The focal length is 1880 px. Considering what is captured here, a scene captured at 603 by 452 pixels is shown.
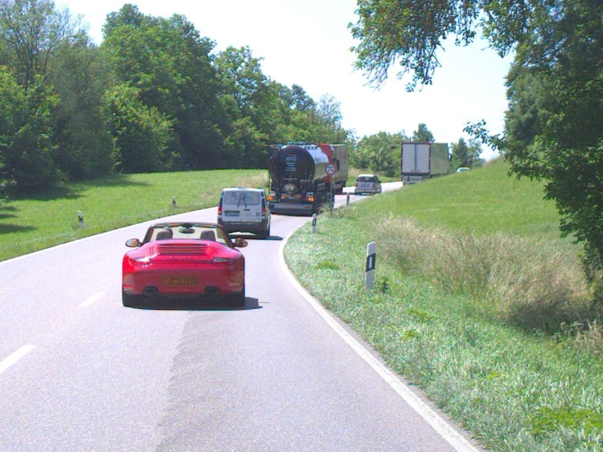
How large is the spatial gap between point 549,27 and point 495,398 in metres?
14.6

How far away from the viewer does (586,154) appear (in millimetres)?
28640

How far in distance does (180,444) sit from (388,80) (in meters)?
19.7

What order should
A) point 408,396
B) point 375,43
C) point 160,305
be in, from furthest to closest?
point 375,43, point 160,305, point 408,396

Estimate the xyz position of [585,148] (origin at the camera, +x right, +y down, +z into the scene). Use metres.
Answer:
(4.38, -1.20, 29.28)

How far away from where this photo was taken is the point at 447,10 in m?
28.6

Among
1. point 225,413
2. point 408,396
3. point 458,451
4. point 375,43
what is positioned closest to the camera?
point 458,451

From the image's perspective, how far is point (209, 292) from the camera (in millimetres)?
26547

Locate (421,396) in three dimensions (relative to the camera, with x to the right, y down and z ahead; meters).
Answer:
(0.96, 1.36, 15.09)

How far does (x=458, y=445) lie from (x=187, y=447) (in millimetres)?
1733

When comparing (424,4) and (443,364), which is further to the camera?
(424,4)

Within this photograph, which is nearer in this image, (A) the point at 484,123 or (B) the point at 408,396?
(B) the point at 408,396

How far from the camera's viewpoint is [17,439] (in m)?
12.3

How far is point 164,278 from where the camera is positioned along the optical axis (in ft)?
87.0

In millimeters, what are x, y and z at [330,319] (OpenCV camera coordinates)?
(394, 1242, 25197)

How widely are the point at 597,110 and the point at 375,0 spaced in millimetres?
4227

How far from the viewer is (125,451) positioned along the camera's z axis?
11684mm

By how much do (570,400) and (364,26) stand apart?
66.7 ft

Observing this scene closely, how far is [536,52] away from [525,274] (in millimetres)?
12013

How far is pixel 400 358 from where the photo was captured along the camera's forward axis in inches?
730

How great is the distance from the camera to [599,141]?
2887 cm

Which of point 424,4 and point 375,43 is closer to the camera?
point 424,4

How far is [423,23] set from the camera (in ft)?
94.4
